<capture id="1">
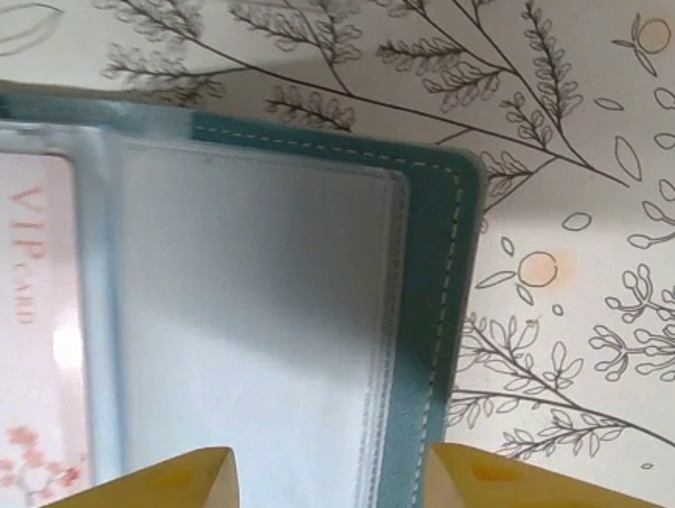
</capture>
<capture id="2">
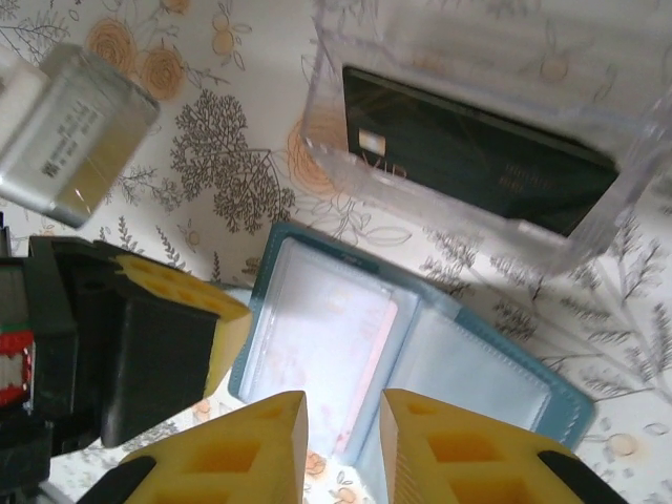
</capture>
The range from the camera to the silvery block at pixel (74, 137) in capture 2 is 10 cm.
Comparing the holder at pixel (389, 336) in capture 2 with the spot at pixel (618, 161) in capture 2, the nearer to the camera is the spot at pixel (618, 161) in capture 2.
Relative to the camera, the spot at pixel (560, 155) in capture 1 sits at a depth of 13 cm.
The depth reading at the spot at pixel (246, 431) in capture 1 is 12 cm.
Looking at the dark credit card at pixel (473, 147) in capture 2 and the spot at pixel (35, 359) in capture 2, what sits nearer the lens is the spot at pixel (35, 359) in capture 2.
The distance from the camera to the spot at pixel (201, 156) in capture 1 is 11 cm.
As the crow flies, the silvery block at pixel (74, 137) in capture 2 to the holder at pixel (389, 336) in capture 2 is 14 cm.
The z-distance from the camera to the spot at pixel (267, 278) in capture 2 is 21 cm.
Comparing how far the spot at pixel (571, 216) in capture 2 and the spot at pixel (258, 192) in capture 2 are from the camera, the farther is the spot at pixel (258, 192) in capture 2.
